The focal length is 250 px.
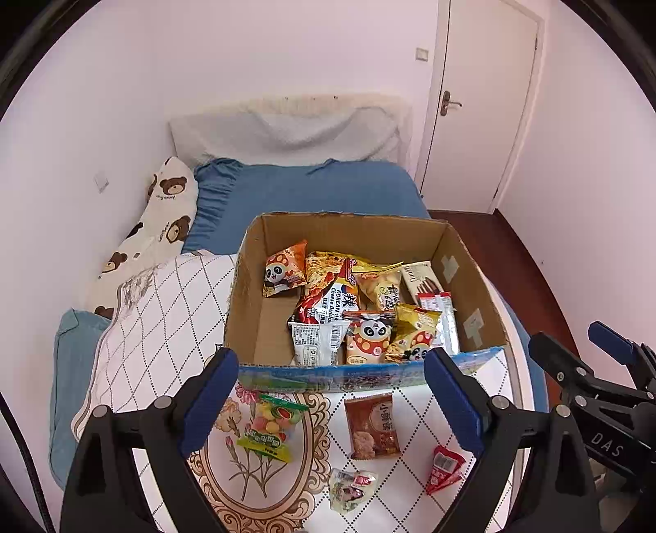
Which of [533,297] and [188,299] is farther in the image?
[533,297]

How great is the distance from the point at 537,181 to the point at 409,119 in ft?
3.666

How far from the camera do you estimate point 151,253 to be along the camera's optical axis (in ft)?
2.966

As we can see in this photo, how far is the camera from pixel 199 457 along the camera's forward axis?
25.1 centimetres

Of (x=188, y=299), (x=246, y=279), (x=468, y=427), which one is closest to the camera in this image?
(x=468, y=427)

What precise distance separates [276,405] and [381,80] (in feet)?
5.287

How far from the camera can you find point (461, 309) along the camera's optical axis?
1.177ft

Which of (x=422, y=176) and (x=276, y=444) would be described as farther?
(x=422, y=176)

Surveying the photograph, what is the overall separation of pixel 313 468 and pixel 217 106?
5.520 feet

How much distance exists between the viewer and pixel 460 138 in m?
1.424

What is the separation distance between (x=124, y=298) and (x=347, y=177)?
1.199 m

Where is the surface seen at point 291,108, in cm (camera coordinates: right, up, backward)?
(-22.3, 97.5, -121.3)

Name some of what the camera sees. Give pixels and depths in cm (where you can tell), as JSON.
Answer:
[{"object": "red triangular packet", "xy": [445, 468], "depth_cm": 23.3}, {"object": "blue sheet", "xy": [311, 192], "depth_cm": 122.7}, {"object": "bear-print pillow", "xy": [159, 220], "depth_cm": 99.6}, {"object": "open cardboard box", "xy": [246, 296], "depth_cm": 32.8}, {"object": "brown biscuit packet", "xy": [372, 424], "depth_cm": 28.3}, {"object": "small clear candy packet", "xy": [350, 487]}]

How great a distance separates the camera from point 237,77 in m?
1.039

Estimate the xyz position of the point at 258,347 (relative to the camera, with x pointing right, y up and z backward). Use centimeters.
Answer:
(-10.3, -10.0, -34.4)

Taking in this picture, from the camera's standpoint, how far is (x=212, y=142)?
50.67 inches

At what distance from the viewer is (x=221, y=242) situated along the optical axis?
1018 millimetres

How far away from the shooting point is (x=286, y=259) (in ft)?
1.247
